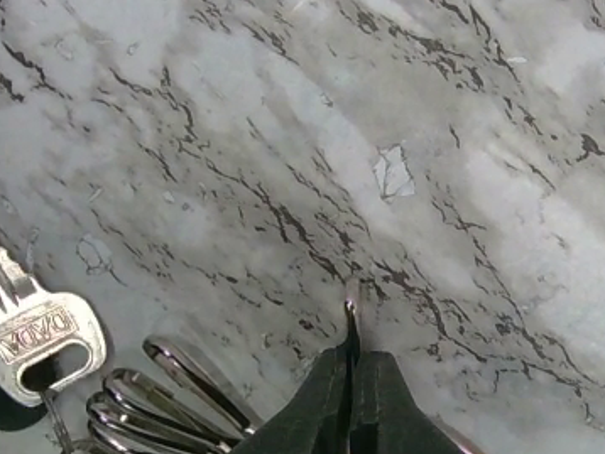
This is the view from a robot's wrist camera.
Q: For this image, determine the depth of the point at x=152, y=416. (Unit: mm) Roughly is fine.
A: 155 millimeters
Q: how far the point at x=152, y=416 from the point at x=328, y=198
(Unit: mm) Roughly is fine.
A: 64 millimeters
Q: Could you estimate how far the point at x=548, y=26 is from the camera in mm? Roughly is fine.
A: 138 millimeters
